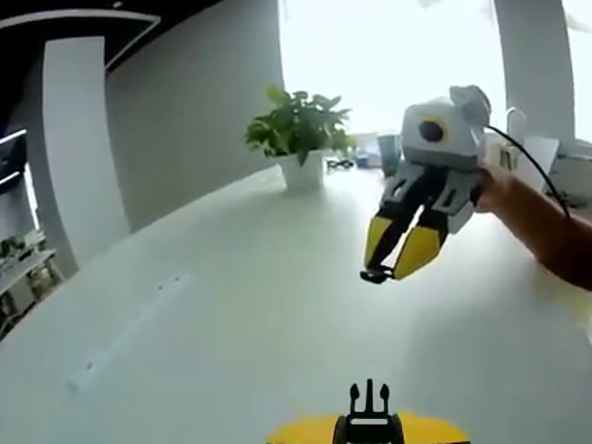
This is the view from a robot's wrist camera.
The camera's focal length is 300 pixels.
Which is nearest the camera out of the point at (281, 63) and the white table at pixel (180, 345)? the white table at pixel (180, 345)
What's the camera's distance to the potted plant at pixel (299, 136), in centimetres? 89.3 centimetres
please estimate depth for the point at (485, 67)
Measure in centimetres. 169.1 centimetres
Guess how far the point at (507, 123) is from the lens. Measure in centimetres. 169.2 centimetres
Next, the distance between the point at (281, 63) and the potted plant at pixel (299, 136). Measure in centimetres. 175.5 centimetres
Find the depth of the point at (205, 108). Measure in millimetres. 2544 millimetres
